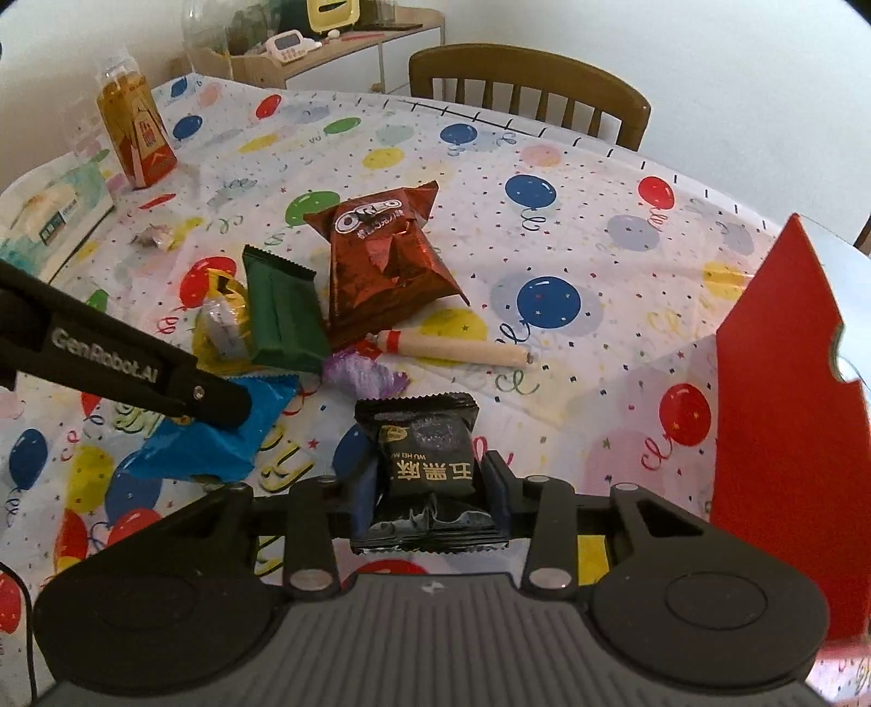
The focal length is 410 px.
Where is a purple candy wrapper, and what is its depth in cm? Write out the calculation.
Location: (349, 369)
Opposite edges: (354, 396), (372, 360)
Size in pixels = sqrt((372 - 354)^2 + (396 - 360)^2) = 40 px
Actual size ≈ 2.0 cm
Depth = focal length * actual size / size in pixels = 410 * 2.0 / 40 = 20.5 cm
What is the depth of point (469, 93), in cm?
64.7
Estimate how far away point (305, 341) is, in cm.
19.9
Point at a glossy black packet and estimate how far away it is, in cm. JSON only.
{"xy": [434, 497], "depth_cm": 12.0}
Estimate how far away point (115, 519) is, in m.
0.16
